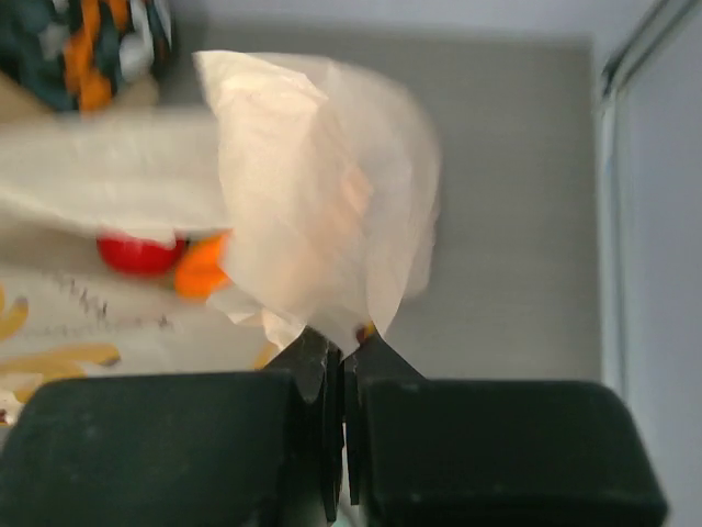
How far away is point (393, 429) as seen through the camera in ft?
0.10

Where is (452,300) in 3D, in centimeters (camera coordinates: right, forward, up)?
(9.9, 42.7, -3.7)

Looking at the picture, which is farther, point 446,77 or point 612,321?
point 446,77

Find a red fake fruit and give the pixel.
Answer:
(137, 256)

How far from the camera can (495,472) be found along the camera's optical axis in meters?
0.03

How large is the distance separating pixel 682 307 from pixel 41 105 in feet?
2.00

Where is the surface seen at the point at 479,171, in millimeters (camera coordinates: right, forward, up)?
(138, 465, 99)

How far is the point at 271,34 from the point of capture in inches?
20.16

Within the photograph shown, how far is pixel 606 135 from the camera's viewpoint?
1.621 feet

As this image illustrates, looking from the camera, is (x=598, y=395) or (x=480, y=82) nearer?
(x=598, y=395)

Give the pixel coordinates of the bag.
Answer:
[319,210]

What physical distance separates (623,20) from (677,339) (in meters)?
0.33

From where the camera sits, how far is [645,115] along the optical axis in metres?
0.46

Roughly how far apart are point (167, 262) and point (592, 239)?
413 millimetres

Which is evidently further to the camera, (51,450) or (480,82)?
(480,82)

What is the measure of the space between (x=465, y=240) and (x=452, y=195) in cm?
5.2

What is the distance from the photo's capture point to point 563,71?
1.625 ft

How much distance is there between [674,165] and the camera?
1.322 ft

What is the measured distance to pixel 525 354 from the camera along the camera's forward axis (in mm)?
409
